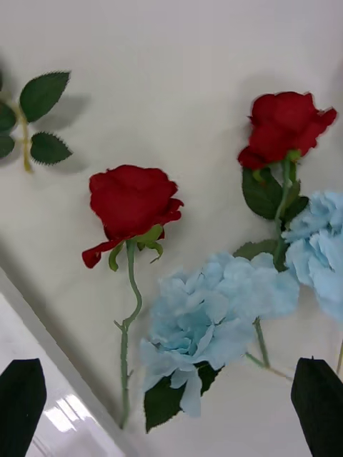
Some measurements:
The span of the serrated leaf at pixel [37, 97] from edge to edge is 2.6 centimetres.
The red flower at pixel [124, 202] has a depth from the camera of 22.5 centimetres.
